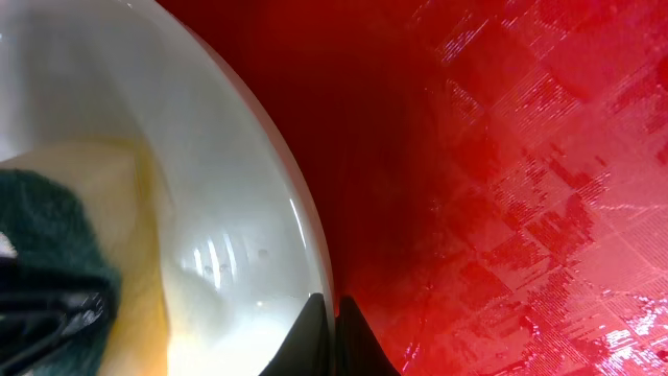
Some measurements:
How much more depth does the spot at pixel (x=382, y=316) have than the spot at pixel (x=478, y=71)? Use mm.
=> About 30 millimeters.
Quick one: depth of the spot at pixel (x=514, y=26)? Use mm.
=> It's 66 millimeters away.
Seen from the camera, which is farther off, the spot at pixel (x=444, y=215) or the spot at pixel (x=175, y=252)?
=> The spot at pixel (x=175, y=252) sits farther back.
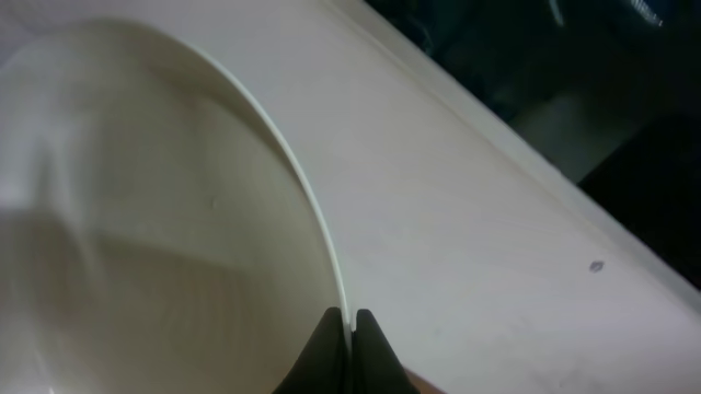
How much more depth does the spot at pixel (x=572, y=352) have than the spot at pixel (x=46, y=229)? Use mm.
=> About 425 millimeters.
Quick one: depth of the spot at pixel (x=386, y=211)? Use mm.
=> It's 490 millimeters away.
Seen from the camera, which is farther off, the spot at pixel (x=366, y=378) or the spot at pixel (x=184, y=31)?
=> The spot at pixel (x=184, y=31) sits farther back.
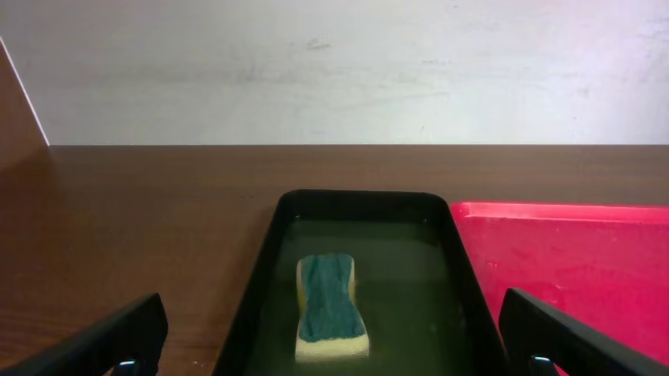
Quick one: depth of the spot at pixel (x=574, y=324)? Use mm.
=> It's 71 millimeters away.
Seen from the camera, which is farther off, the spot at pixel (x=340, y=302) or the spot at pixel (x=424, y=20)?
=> The spot at pixel (x=424, y=20) sits farther back.
